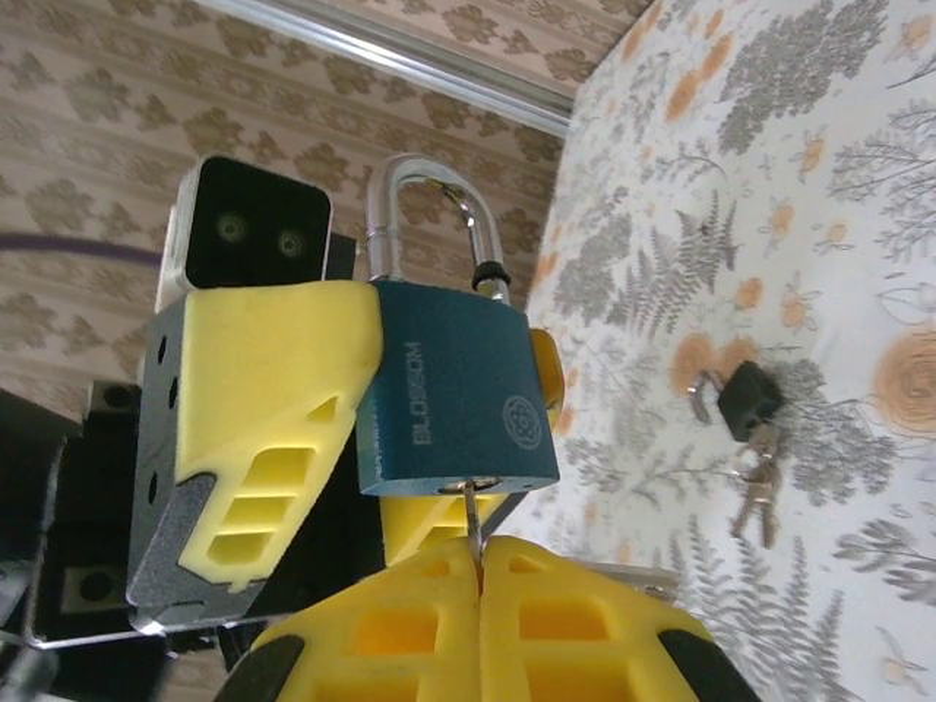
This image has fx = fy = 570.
**Question:** the move, not forward, that aims the claw at the blue padlock?
**Answer:** Translate 0.4 cm to the left and 2.5 cm up.

**Question:** How far is the blue padlock from me, looking through this camera?
**Answer:** Roughly 9.3 cm from the viewpoint.

